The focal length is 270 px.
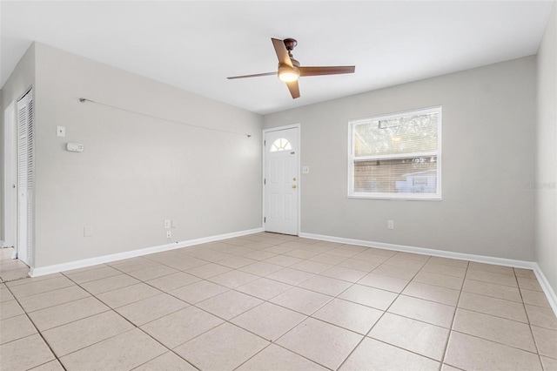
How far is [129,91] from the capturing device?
3.68 m

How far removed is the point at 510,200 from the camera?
3264 millimetres

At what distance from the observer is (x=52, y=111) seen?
9.93ft

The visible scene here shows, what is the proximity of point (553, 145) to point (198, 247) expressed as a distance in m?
4.39

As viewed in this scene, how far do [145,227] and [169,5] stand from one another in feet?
9.40

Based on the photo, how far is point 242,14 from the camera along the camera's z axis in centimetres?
241

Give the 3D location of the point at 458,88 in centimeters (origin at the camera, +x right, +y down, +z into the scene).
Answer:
(244, -132, 360)

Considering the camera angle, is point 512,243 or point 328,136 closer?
point 512,243

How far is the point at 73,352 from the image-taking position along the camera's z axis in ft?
5.24

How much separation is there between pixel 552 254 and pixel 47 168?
201 inches

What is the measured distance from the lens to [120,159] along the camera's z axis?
3.60 metres

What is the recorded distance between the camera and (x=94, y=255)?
334cm

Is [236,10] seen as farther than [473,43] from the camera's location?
No

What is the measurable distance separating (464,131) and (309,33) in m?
2.48

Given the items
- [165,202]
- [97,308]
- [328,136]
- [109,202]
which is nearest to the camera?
[97,308]

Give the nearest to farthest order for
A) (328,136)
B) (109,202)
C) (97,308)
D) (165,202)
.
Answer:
(97,308), (109,202), (165,202), (328,136)

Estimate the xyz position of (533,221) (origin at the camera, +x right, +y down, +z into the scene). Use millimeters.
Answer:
(3018, 427, 3133)

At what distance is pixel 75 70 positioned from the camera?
3195mm

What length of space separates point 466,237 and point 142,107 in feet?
15.9

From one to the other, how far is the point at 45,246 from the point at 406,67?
4.85 metres

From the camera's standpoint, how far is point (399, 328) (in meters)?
1.87

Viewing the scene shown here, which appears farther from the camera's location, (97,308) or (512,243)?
(512,243)

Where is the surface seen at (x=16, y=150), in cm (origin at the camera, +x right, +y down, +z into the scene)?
(-363, -49, 368)
